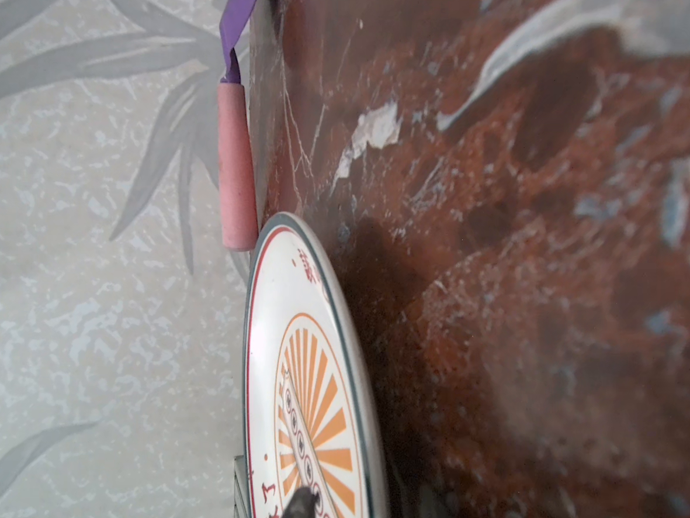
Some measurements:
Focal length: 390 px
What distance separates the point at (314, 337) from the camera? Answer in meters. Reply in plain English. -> The point at (314, 337) has a depth from the camera of 0.155 m.
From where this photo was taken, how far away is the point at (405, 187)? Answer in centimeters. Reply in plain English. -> The distance from the camera to the point at (405, 187) is 10.8 cm.
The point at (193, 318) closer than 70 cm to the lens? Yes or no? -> Yes.
